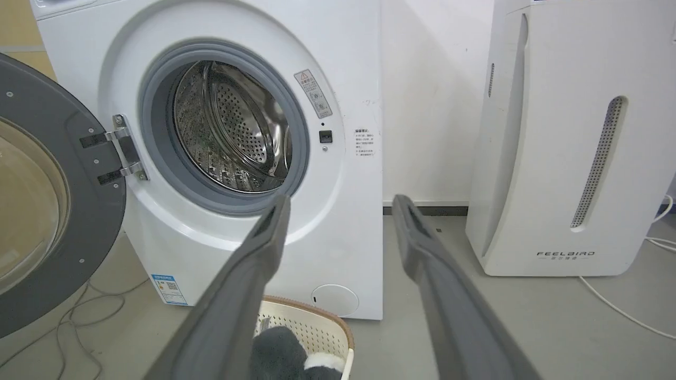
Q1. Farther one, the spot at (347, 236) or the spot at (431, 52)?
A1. the spot at (431, 52)

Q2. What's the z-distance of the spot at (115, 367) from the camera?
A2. about 59.3 cm

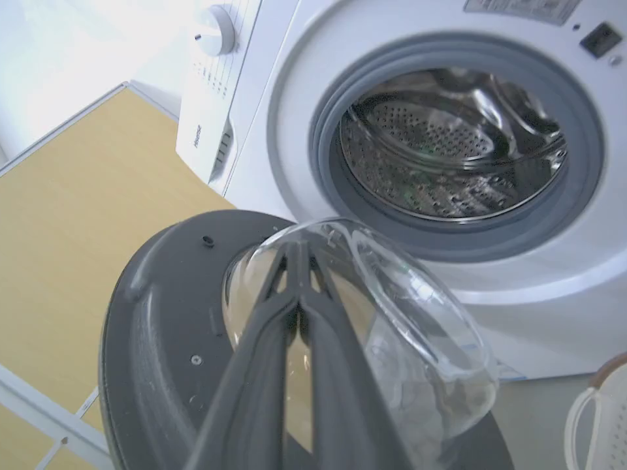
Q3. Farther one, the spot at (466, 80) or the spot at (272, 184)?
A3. the spot at (466, 80)

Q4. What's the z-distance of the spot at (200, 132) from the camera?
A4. about 55.4 cm

